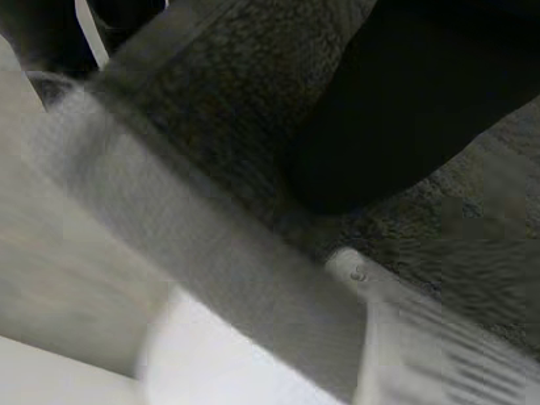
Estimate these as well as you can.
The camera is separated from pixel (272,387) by 0.378 metres.
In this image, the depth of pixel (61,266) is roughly 0.556 metres.
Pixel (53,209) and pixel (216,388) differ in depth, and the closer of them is pixel (216,388).
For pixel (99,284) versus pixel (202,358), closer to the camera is pixel (202,358).
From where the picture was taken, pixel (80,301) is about 0.575 metres away.
